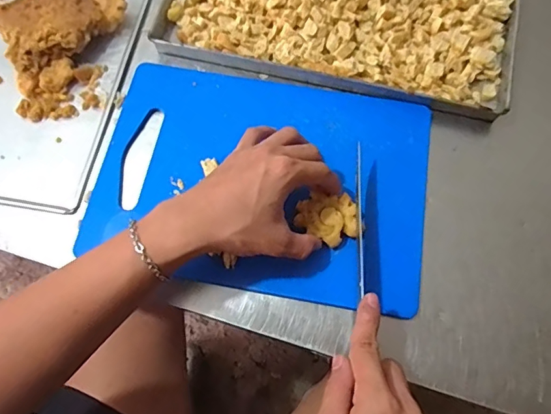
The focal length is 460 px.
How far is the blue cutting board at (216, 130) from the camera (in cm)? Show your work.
Endpoints: (103, 158), (425, 214)
Physical size ≈ 34.5 cm
Size in the image = √((425 - 103)² + (214 - 158)²) = 327 px
Depth = focal length × physical size / size in the image = 460 × 34.5 / 327 = 48.5 cm
